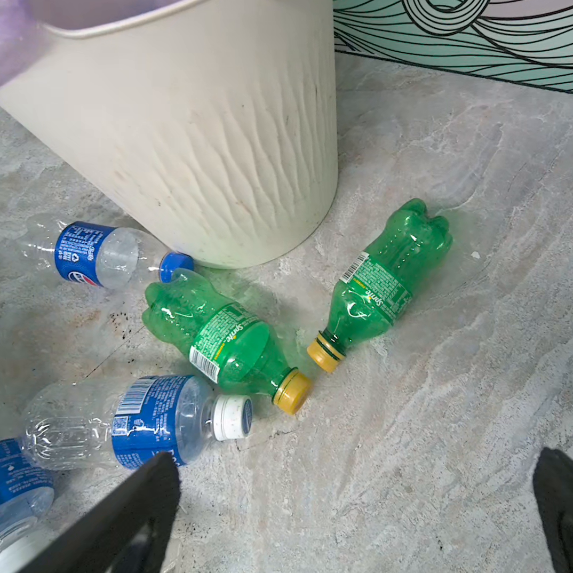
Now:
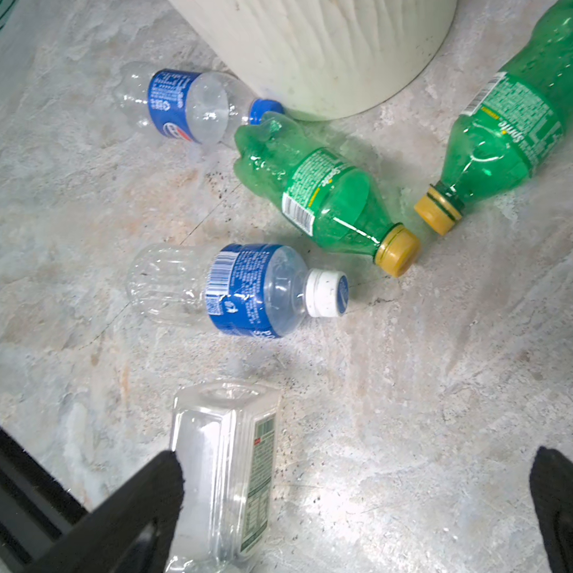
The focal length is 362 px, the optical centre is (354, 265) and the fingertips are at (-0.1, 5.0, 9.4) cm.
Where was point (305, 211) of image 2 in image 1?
[211, 363]
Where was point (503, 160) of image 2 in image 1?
[370, 317]
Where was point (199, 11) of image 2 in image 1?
[122, 200]
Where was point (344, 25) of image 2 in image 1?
[248, 216]
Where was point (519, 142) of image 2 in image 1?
[380, 305]
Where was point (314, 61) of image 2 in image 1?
[223, 235]
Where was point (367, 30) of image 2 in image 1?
[267, 217]
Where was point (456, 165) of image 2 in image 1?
[337, 319]
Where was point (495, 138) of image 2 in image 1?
[364, 301]
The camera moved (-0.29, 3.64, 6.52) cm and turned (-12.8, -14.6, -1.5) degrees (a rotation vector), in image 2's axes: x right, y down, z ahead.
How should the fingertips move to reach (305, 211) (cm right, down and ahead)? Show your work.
Same point in image 1: (211, 363)
Lens distortion: small, but non-square pixels can throw off triangulation
Depth ≈ 24.2 cm
Right of the camera ≈ -3.3 cm
Down from the camera ≈ -3.4 cm
From the fingertips = (right, down, depth) - fingertips = (-3.3, -3.4, 24.2) - (-0.1, 5.0, 9.4) = (-3.2, -8.4, 14.8) cm
Would the fingertips close on that exact spot? no
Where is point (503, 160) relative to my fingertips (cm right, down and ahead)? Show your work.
Same point in image 1: (370, 317)
Lens distortion: small, but non-square pixels can throw off triangulation
Depth ≈ 22.2 cm
Right of the camera ≈ 9.1 cm
Down from the camera ≈ -6.0 cm
From the fingertips = (right, down, depth) - fingertips = (9.1, -6.0, 22.2) - (-0.1, 5.0, 9.4) = (9.2, -11.0, 12.8) cm
Would the fingertips close on that exact spot? no
